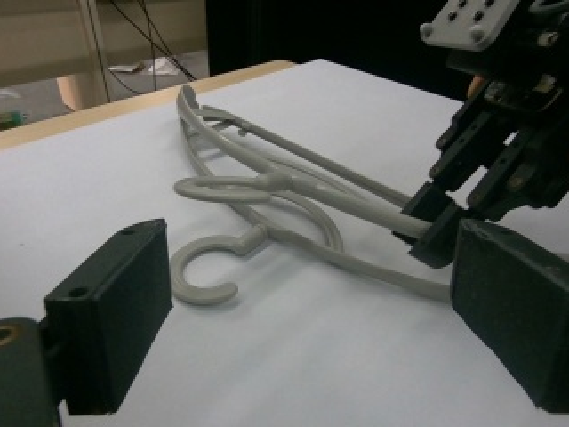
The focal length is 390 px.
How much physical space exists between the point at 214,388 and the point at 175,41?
72.33 inches

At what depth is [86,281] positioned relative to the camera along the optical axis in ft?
0.23

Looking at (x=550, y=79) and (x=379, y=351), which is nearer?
(x=550, y=79)

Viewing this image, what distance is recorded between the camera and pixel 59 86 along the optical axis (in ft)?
7.26

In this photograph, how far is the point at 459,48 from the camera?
0.647ft

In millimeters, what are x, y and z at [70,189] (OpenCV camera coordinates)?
(-192, -21, 342)

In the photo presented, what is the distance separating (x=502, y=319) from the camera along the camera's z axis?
8.2 cm

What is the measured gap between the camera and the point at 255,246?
0.29m

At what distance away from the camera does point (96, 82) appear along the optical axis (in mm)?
1636

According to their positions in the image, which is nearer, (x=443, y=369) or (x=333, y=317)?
(x=443, y=369)

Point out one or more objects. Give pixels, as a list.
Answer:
- grey hanger (287,191)

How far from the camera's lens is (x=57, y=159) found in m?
0.38

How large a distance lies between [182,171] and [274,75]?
1.038ft

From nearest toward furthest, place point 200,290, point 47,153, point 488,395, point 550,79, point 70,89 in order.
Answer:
point 550,79 → point 488,395 → point 200,290 → point 47,153 → point 70,89

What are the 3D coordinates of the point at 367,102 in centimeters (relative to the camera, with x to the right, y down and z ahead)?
(11.8, -15.9, 55.3)

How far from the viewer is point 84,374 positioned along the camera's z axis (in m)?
0.07

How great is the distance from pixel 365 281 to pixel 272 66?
0.55m

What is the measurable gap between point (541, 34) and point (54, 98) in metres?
2.43
